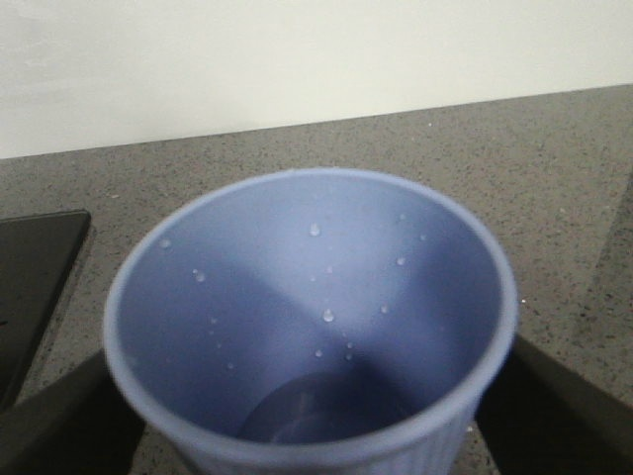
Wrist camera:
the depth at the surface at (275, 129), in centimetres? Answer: Roughly 40.5cm from the viewpoint.
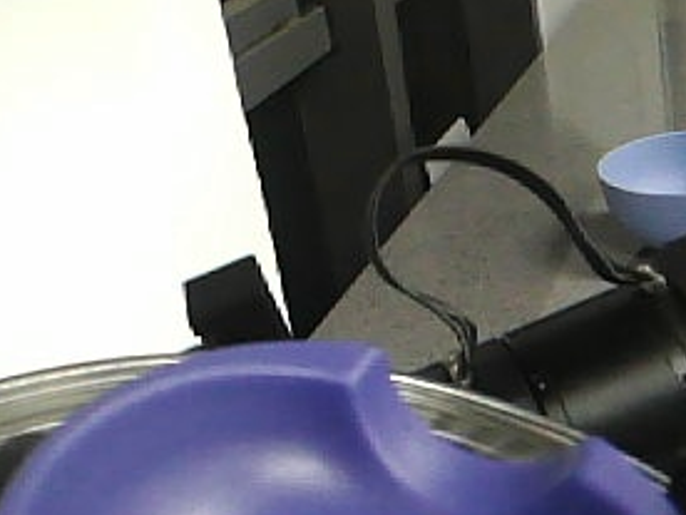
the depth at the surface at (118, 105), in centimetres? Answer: Roughly 74.9cm from the viewpoint.
